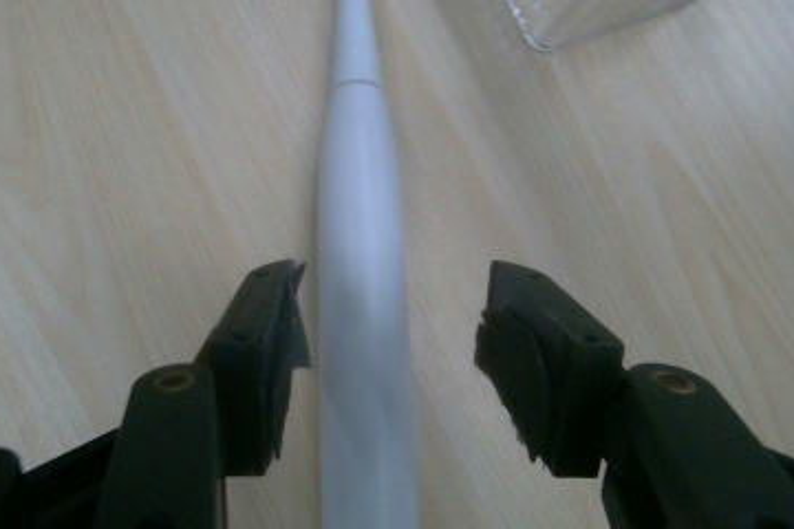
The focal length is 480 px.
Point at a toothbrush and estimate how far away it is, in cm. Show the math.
Location: (367, 393)
Opposite edges: (317, 265), (403, 263)
Span in pixels = sqrt((403 - 317)^2 + (265 - 263)^2) = 86 px
Real span: about 2.5 cm
Distance = focal length * real span / span in pixels = 480 * 2.5 / 86 = 14.0 cm
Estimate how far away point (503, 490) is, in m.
0.15
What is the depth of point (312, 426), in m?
0.14
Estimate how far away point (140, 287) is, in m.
0.14
